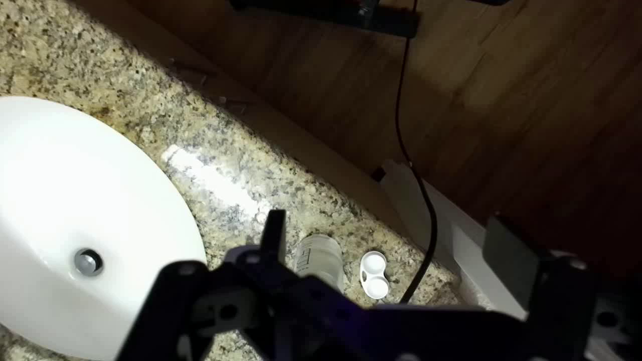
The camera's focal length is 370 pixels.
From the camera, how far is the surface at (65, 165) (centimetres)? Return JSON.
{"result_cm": 48.6}
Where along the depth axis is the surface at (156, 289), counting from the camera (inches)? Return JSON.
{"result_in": 3.9}
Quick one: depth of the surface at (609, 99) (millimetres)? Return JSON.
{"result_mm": 1286}
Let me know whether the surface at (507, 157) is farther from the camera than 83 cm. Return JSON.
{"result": true}
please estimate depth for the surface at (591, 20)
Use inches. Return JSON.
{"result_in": 48.7}
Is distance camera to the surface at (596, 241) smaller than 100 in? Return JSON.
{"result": true}
